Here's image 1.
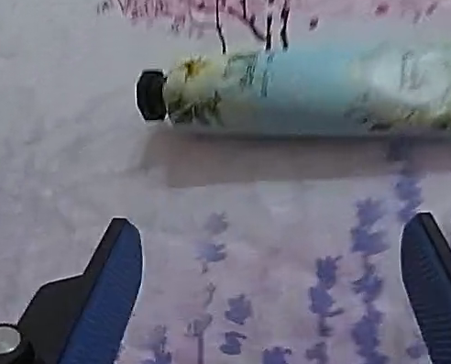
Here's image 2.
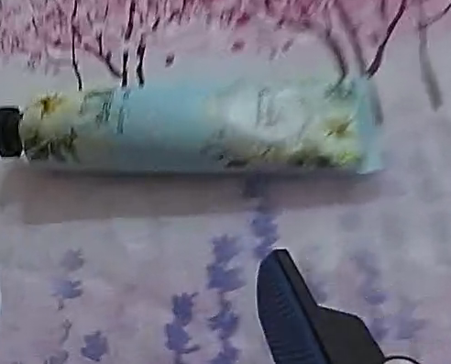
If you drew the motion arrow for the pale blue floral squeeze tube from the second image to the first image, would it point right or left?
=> right
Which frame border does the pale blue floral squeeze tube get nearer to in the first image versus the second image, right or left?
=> right
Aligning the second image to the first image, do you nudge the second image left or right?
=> right
